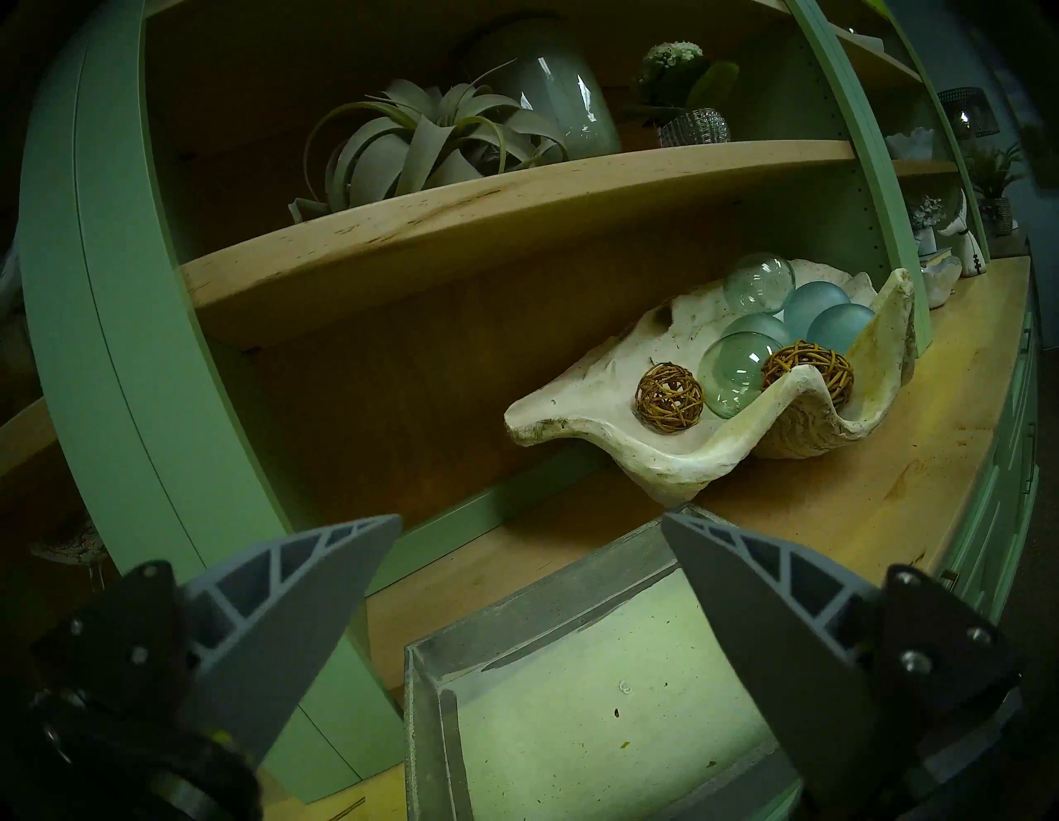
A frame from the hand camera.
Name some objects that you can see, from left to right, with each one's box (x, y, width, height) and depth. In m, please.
- green air plant: [289, 75, 278, 148]; 0.292 m
- gray rectangular tray: [405, 519, 392, 302]; 0.337 m
- green ceramic vase: [460, 17, 161, 142]; 0.382 m
- green air plant: [625, 42, 115, 83]; 0.426 m
- brown wicker ball: [634, 362, 69, 71]; 0.441 m
- green glass ball: [696, 331, 86, 88]; 0.444 m
- blue glass ball: [721, 313, 76, 34]; 0.501 m
- blue glass ball: [723, 252, 72, 64]; 0.525 m
- brown wicker ball: [762, 340, 92, 68]; 0.326 m
- blue glass ball: [783, 281, 67, 59]; 0.512 m
- blue glass ball: [805, 303, 70, 52]; 0.405 m

